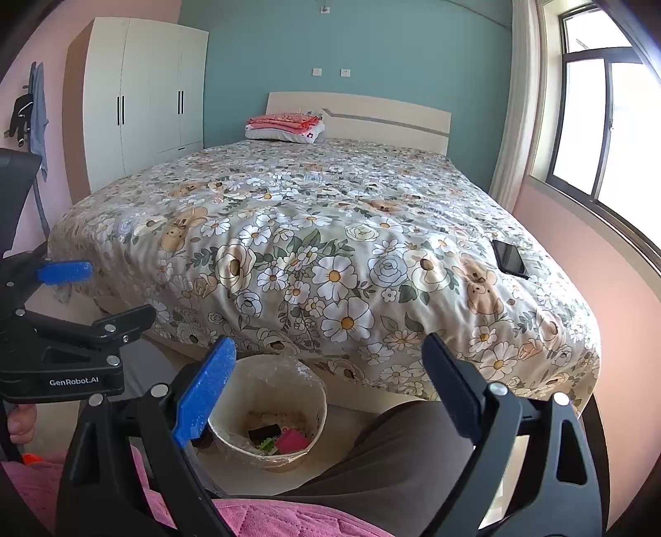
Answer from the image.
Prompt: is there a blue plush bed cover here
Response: no

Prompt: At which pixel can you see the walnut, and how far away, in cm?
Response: no walnut in this image

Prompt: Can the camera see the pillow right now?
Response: yes

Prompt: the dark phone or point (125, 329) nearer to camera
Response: point (125, 329)

